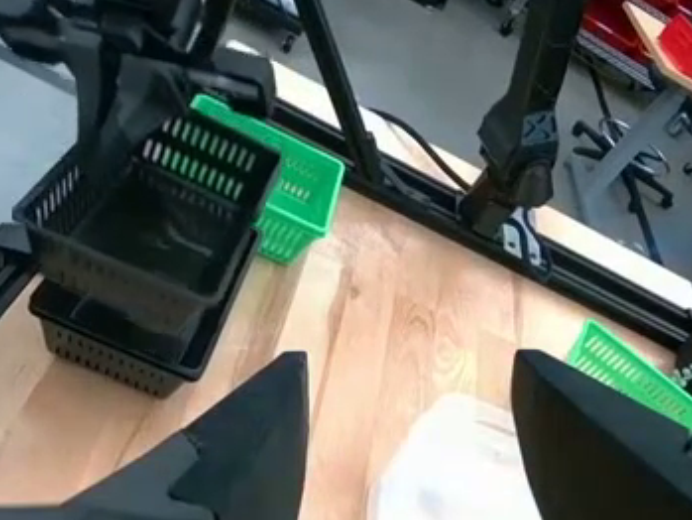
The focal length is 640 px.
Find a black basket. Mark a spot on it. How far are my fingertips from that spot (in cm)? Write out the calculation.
Where the fingertips would meet: at (408, 374), depth ≈ 10.9 cm
Black basket: at (139, 223), depth ≈ 48.4 cm
Ahead = object depth - fingertip depth = 48.4 - 10.9 = 37.5 cm
Right of the fingertips ≈ -16.6 cm
Down from the fingertips ≈ -5.0 cm
Straight-line distance = sqrt(ahead^2 + right^2 + down^2) = sqrt(37.5^2 + (-16.6)^2 + (-5.0)^2) = 41.3 cm
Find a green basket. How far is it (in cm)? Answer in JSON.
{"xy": [603, 358], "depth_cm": 63.5}
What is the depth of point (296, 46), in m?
2.504
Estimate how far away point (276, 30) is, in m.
2.524
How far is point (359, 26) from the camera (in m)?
3.013
